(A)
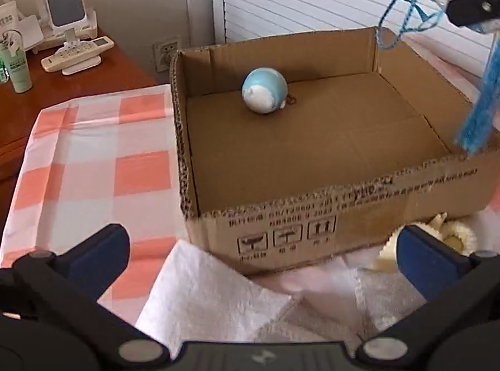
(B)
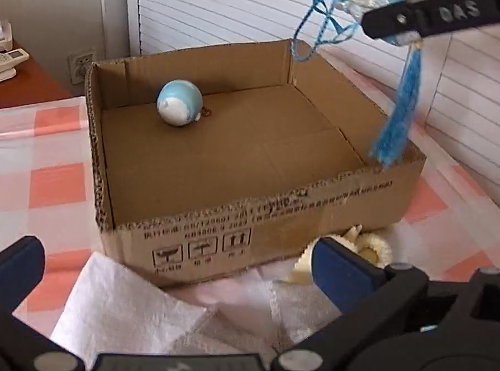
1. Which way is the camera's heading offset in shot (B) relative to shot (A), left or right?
Right
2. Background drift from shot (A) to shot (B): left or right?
Left
